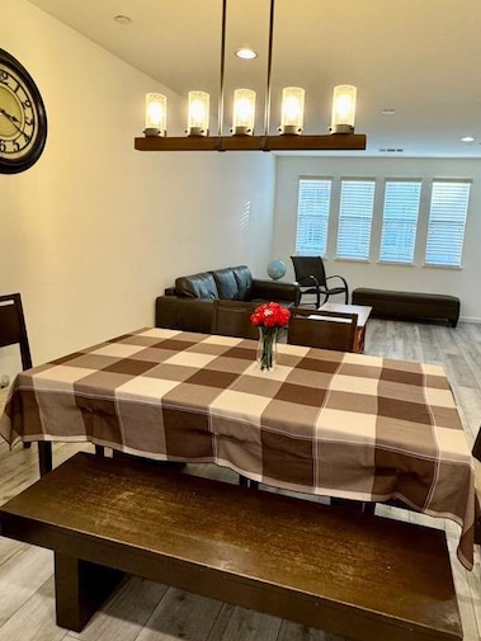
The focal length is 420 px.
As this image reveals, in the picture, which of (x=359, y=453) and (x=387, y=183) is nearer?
(x=359, y=453)

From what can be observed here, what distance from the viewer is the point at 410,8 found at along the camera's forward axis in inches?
84.6

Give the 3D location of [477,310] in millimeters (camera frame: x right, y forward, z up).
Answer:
(4020, 6754, 189)

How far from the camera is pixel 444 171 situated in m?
6.53

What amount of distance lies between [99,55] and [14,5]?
696 mm

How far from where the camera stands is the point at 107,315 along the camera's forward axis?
3.48 meters

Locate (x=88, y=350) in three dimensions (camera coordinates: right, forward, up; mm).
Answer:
(-716, 2094, -136)

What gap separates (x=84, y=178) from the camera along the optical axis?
119 inches

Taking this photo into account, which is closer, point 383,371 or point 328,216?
point 383,371

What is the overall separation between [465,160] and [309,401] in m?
6.57

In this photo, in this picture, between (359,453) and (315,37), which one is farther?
(315,37)

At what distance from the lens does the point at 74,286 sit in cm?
311

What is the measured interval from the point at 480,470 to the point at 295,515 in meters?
0.79

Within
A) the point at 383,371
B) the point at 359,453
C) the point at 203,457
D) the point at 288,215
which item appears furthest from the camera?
the point at 288,215

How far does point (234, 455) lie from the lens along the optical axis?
153cm

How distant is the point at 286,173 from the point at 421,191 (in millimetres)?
2381

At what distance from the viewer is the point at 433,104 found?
12.2ft

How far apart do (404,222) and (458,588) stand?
623 cm

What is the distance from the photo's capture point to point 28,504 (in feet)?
4.95

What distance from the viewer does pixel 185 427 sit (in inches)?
61.1

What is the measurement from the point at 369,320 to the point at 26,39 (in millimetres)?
5677

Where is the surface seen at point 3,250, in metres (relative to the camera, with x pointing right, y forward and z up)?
(-1.37, 2.55, 0.42)

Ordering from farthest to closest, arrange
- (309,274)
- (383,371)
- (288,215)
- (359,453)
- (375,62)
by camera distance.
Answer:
(288,215) > (309,274) > (375,62) > (383,371) > (359,453)
